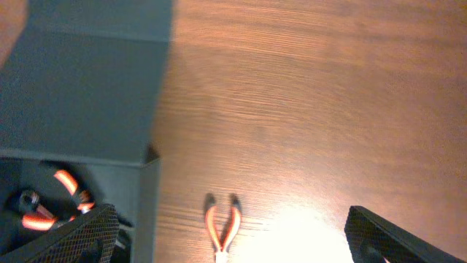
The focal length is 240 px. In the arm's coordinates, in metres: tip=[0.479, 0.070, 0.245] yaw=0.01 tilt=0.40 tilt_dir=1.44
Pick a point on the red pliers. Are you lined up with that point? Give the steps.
Red pliers: at (236, 215)
Where the gripper would land: (222, 149)
Offset right in the picture ≈ 0.020 m
Offset up in the picture ≈ -0.099 m
Picture right, in the arm's axes = (cos(yaw), sin(yaw)) = (cos(0.01), sin(0.01)) = (1.000, 0.010)
Picture up, in the arm's axes = (-sin(yaw), cos(yaw)) = (-0.010, 1.000)
Move = offset right × picture right + offset up × picture up = 0.020 × (1.000, 0.010) + (-0.099) × (-0.010, 1.000) = (0.021, -0.099) m
Goal = tip + move = (0.479, 0.070) + (0.021, -0.099) = (0.500, -0.029) m
Distance to move = √(0.021² + (-0.099)²) = 0.101 m
Lined up (within 0.02 m)? 0.101 ≥ 0.02, so no
